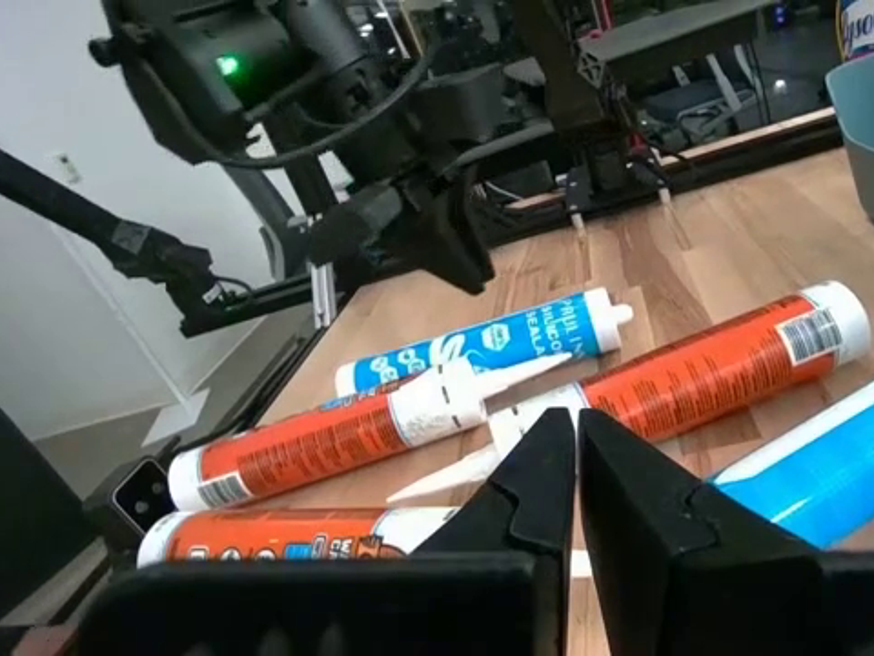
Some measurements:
Input: If the camera wanted to lean toward the orange-labelled sealant tube at (217, 534), which way would it lean, left or right?
Output: left
Input: For a person standing where the camera is and facing the same way, which hand, left or right, is nearer to the orange-labelled sealant tube at (217, 534)?
Output: left
